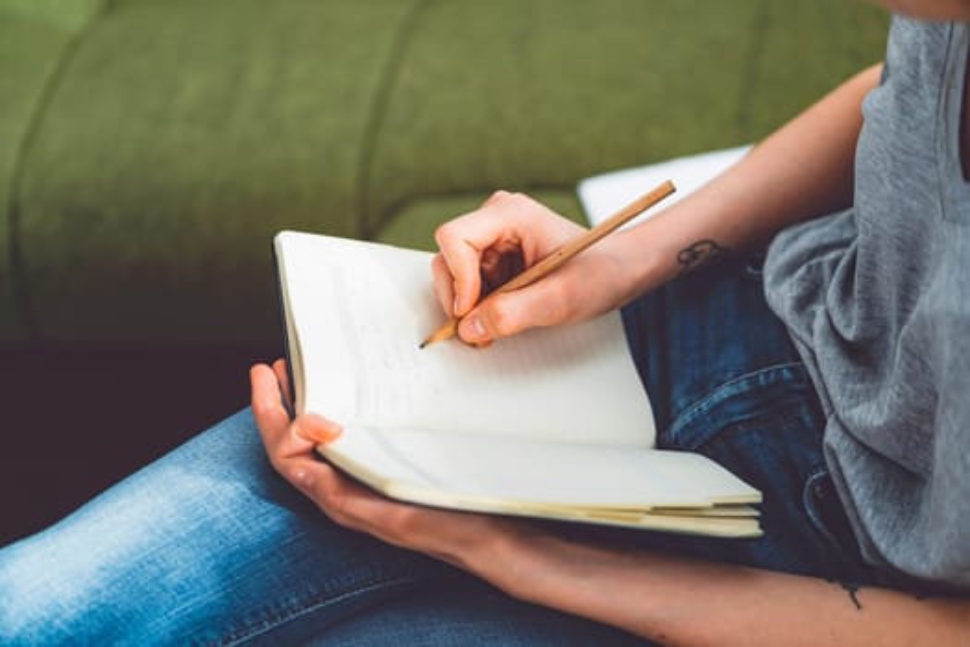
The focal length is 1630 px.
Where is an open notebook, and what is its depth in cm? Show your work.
Location: (485, 402)
Opposite edges: (285, 309), (758, 531)
Span in pixels = √((758 − 285)² + (531 − 309)²) = 523 px
Physical span ≈ 25.5 cm
Depth = focal length × physical span / span in pixels = 1630 × 25.5 / 523 = 79.5 cm
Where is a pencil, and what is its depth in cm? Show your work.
Location: (564, 254)
Opposite edges: (422, 346), (673, 183)
Span in pixels = √((673 − 422)² + (346 − 183)²) = 299 px
Physical span ≈ 14.7 cm
Depth = focal length × physical span / span in pixels = 1630 × 14.7 / 299 = 80.1 cm
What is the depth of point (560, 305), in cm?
83.5
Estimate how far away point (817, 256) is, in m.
0.858
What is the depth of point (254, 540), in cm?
80.3
